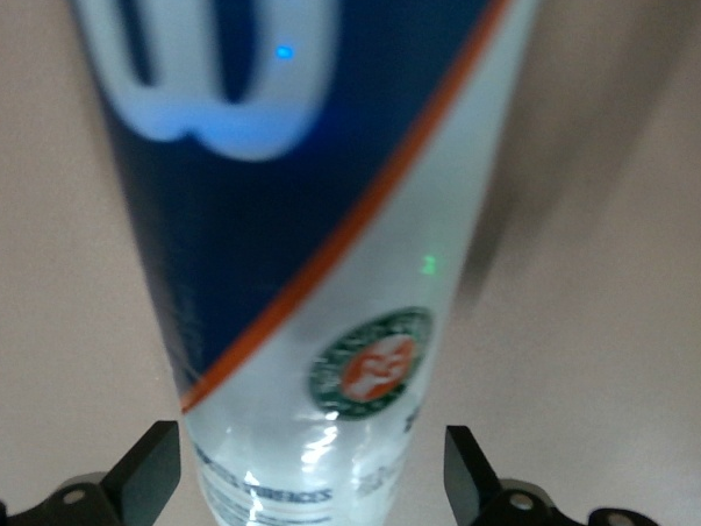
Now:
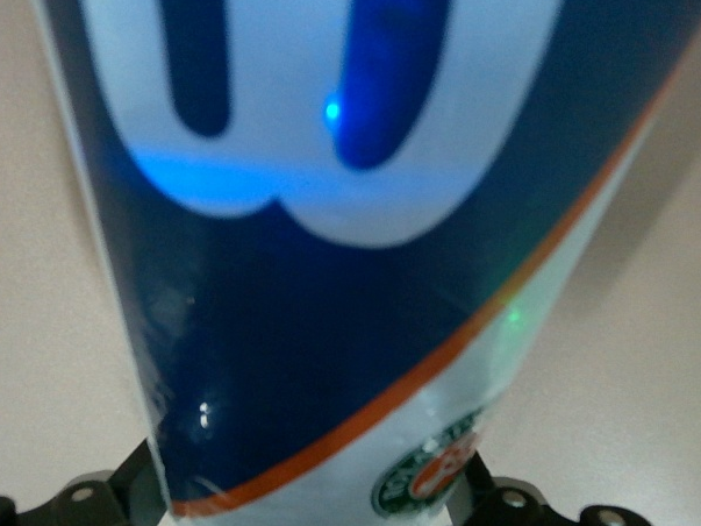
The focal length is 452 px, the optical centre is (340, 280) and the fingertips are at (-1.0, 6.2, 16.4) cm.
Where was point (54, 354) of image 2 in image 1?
[100, 325]
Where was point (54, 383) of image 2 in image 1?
[100, 352]
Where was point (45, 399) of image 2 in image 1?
[94, 368]
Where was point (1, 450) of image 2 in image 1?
[57, 421]
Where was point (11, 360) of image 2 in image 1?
[64, 332]
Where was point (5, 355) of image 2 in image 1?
[59, 328]
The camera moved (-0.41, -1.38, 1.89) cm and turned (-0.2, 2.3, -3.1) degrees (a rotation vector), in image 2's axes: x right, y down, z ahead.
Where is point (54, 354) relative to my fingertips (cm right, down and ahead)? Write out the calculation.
In image 1: (100, 325)
Lens distortion: small
With the camera's turn undone = (100, 325) rotated by (0.2, -2.3, 3.1) degrees = (74, 311)
Disparity in y = 311 − 354 = -43 px
Pixels from centre = 311 − 280 = 31 px
Depth = (focal length × move down − pixels from centre × move ahead) ÷ disparity = (452 × (-1.38) − 31 × 1.89) ÷ (-43) = (-623.76 − 58.59) ÷ (-43) = -682.35 ÷ (-43) = 15.9 cm
Right of the camera = (x − centre x) × depth ÷ focal length = (54 − 340) × 15.9 ÷ 452 = -10.1 cm
Down from the camera = (y − centre y) × depth ÷ focal length = (354 − 280) × 15.9 ÷ 452 = 2.6 cm
From the fingertips = (right, down, depth) − fingertips = (-10.1, 2.6, 15.9) − (-1.0, 6.2, 16.4) = (-9.1, -3.6, -0.5) cm
If I closed now, would that point be between the fingertips? no
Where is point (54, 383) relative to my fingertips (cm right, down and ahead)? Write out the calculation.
In image 1: (100, 352)
Lens distortion: small
With the camera's turn undone = (100, 352) rotated by (0.2, -2.3, 3.1) degrees = (73, 338)
Disparity in y = 338 − 383 = -45 px
Pixels from centre = 338 − 280 = 58 px
Depth = (focal length × move down − pixels from centre × move ahead) ÷ disparity = (452 × (-1.38) − 58 × 1.89) ÷ (-45) = (-623.76 − 109.62) ÷ (-45) = -733.38 ÷ (-45) = 16.3 cm
Right of the camera ≈ -10.5 cm
Down from the camera ≈ 3.7 cm
From the fingertips = (right, down, depth) − fingertips = (-10.5, 3.7, 16.3) − (-1.0, 6.2, 16.4) = (-9.5, -2.5, -0.1) cm
If I closed now, would that point be between the fingertips? no
